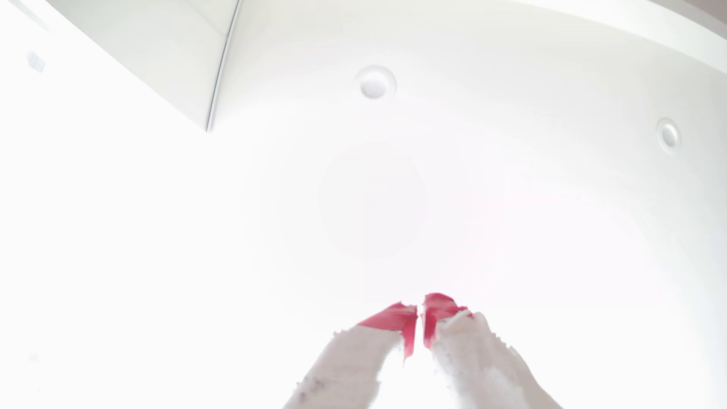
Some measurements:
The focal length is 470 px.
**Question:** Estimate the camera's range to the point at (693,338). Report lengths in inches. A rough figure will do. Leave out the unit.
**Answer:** 29

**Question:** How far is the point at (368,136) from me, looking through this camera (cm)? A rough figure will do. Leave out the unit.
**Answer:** 75

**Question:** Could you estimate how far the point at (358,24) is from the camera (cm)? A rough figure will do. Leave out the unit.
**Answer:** 76

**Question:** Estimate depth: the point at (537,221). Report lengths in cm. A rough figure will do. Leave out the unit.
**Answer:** 74

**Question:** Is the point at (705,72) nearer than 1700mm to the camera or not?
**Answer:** Yes.

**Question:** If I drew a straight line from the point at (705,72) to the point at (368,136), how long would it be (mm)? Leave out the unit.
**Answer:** 818

